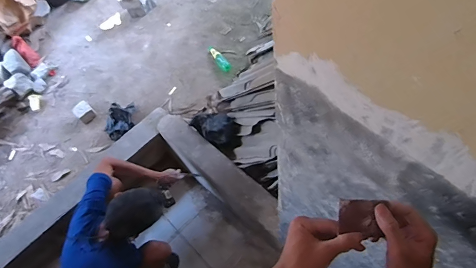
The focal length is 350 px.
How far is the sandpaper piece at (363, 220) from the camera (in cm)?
46.1
